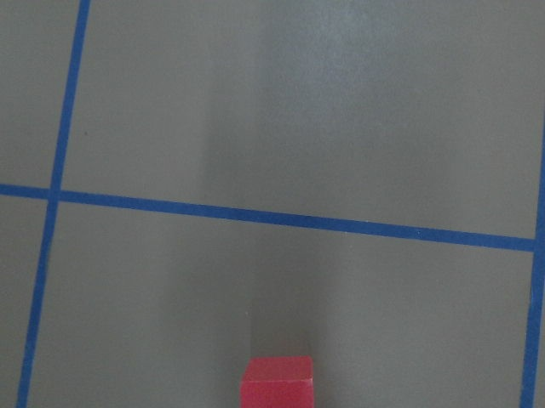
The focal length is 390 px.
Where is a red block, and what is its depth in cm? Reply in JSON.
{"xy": [275, 382], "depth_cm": 26.8}
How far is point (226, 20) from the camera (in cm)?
34.1
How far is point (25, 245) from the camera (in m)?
0.343
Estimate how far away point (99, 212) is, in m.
0.340
